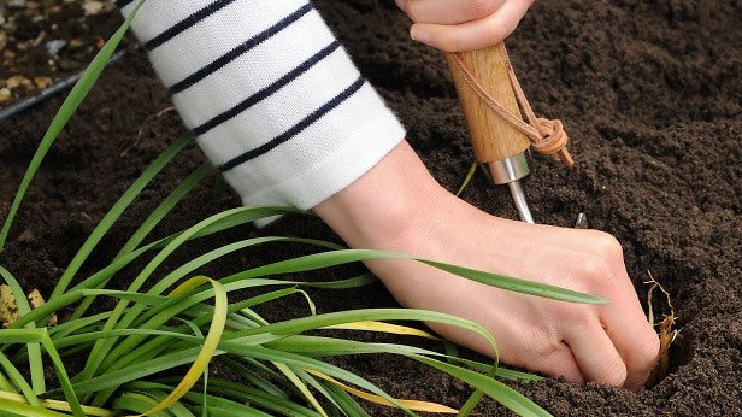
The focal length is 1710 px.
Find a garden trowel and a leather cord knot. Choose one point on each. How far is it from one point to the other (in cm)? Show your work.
Garden trowel: at (493, 89), depth: about 95.1 cm
Leather cord knot: at (531, 122), depth: about 98.0 cm
Difference in the image plane: about 2.8 cm
Depth difference = 98.0 - 95.1 = 2.9 cm
Straight-line distance = sqrt(difference in the image plane^2 + depth difference^2) = sqrt(2.8^2 + 2.9^2) = 4.0 cm
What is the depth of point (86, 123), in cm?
112.0
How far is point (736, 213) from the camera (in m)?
1.044
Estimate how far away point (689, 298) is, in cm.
99.2
